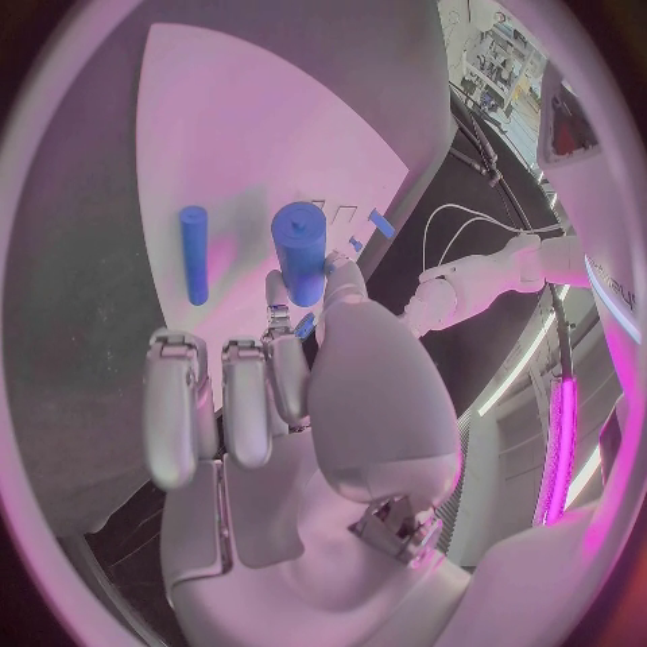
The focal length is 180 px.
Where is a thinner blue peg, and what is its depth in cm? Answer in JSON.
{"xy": [194, 252], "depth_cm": 7.9}
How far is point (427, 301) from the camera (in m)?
0.339
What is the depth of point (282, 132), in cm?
8.5
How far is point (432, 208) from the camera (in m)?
0.584
